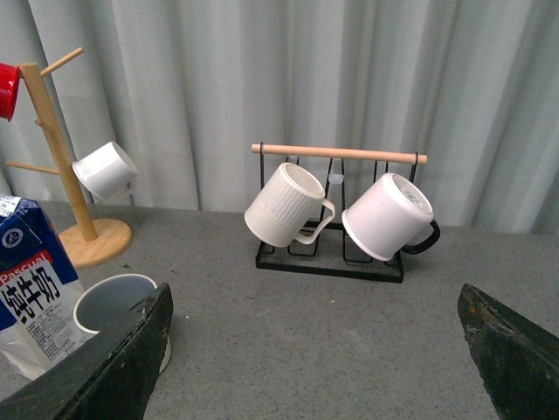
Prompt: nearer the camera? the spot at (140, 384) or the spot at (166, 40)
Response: The spot at (140, 384)

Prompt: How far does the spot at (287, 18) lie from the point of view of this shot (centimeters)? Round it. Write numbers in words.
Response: Fifty-three centimetres

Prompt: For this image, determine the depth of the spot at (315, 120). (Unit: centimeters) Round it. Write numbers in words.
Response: Sixty centimetres

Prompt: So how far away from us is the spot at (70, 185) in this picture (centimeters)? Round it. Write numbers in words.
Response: Fifty-three centimetres

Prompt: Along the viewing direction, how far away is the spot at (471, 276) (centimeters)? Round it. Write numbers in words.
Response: Fifty-three centimetres

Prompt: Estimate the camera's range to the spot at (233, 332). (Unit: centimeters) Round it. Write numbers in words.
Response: Forty-four centimetres

